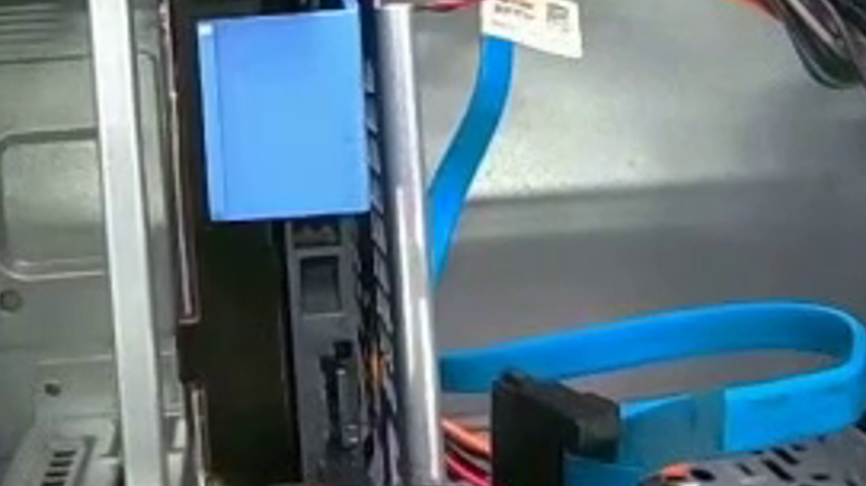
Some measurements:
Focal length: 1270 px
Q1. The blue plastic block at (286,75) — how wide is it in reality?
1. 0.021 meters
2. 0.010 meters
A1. 1.

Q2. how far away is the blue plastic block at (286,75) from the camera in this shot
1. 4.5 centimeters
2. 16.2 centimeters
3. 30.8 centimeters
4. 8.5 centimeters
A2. 2.

